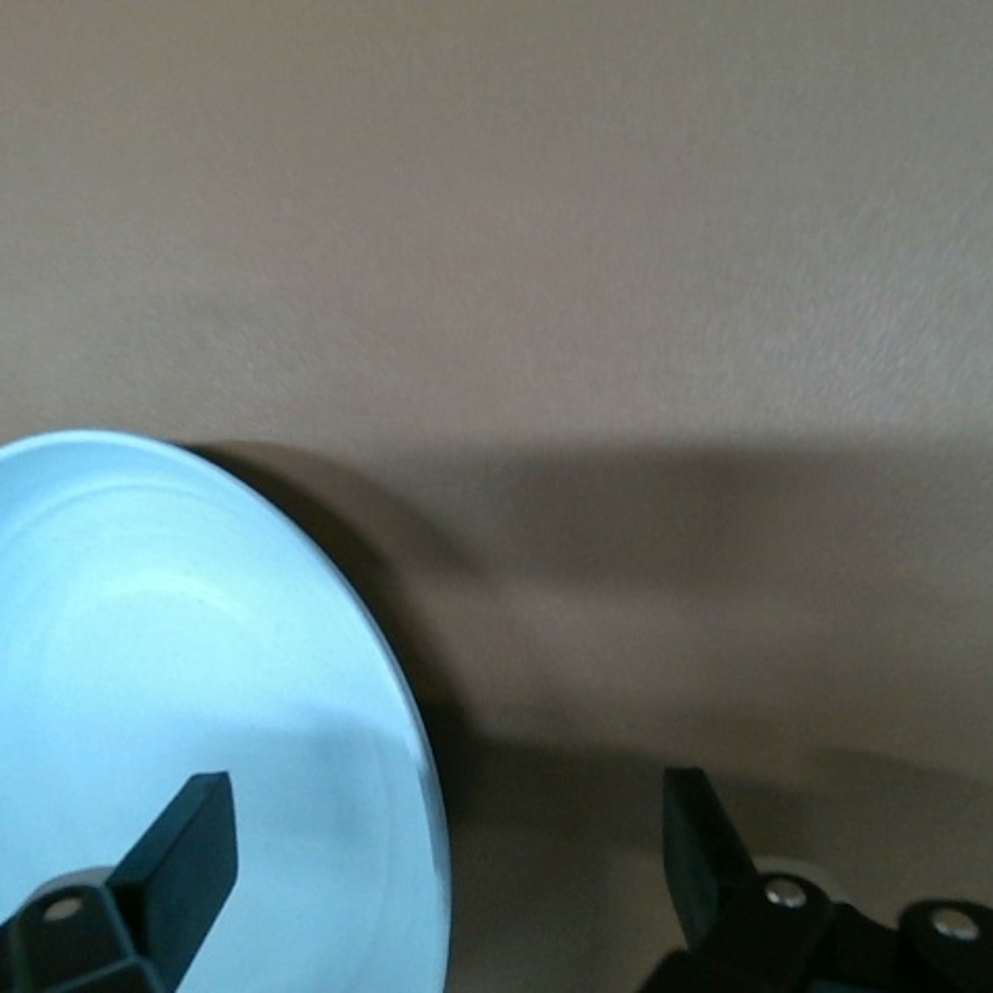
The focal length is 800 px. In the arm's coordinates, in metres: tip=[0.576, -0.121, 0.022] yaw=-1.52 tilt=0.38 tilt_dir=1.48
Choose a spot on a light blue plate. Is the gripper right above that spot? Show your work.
Light blue plate: pixel (98, 625)
Spot straight below the gripper: (500, 742)
Gap right in the picture ≈ -0.118 m
Gap up in the picture ≈ 0.022 m
Picture right, in the arm's axes = (cos(yaw), sin(yaw)) = (cos(-1.52), sin(-1.52)) = (0.051, -0.999)
Picture up, in the arm's axes = (-sin(yaw), cos(yaw)) = (0.999, 0.051)
Move = gap right × picture right + gap up × picture up = -0.118 × (0.051, -0.999) + 0.022 × (0.999, 0.051) = (0.016, 0.119) m
New position = tip + move = (0.576, -0.121) + (0.016, 0.119) = (0.592, -0.002) m
Length of the move = √(0.016² + 0.119²) = 0.120 m
Lined up (within 0.02 m)? 0.120 ≥ 0.02, so no
